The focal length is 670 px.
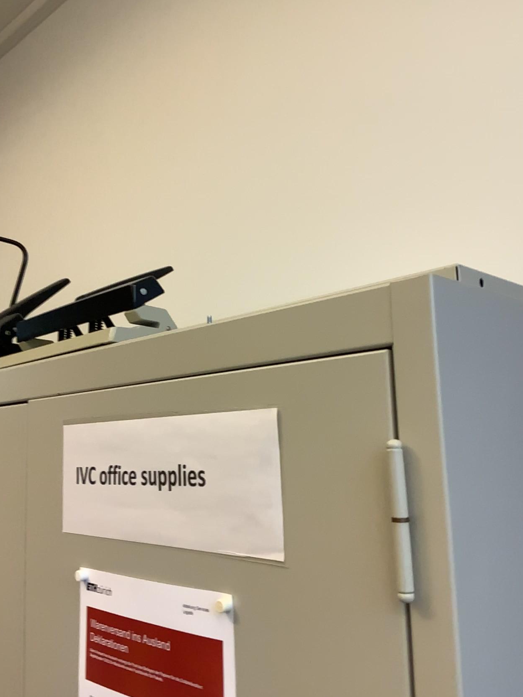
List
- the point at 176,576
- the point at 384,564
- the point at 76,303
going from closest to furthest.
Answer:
the point at 384,564, the point at 176,576, the point at 76,303

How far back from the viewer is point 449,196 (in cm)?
98

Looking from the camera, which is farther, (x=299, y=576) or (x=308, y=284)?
(x=308, y=284)

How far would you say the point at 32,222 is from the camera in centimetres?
193

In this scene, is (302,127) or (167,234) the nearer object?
(302,127)

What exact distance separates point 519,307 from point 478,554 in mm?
191

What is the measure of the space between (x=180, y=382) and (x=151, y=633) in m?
0.21

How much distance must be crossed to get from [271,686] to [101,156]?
4.85 feet

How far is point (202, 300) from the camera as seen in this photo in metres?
1.35

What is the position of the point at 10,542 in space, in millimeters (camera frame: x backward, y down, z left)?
(-749, 216, 280)

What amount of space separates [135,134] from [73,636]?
4.03ft

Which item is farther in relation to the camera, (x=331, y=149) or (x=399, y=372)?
(x=331, y=149)

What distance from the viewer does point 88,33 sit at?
5.80 ft

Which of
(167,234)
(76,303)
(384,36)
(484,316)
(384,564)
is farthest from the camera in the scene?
(167,234)

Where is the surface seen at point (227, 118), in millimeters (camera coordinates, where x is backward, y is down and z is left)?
(-1357, -467, 70)

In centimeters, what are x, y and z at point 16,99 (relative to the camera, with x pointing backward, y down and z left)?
(-207, -77, 76)

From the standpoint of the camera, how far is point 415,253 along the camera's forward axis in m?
1.02

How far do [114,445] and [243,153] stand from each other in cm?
85

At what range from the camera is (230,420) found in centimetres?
51

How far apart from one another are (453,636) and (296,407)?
0.17m

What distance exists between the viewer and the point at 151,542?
0.56m

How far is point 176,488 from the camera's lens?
1.78 feet

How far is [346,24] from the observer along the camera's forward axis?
1150 millimetres
